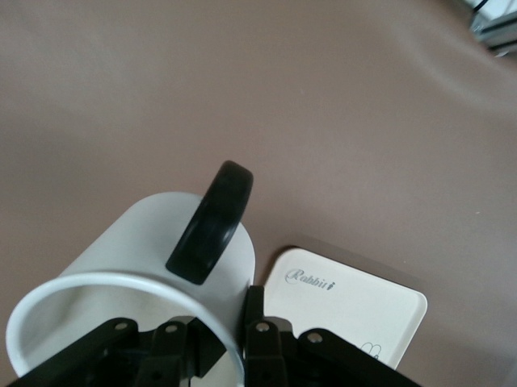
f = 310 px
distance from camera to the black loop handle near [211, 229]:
10.0 cm
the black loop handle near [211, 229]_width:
1.4 cm
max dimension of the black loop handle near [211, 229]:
4.3 cm
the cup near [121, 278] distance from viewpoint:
10.2 cm
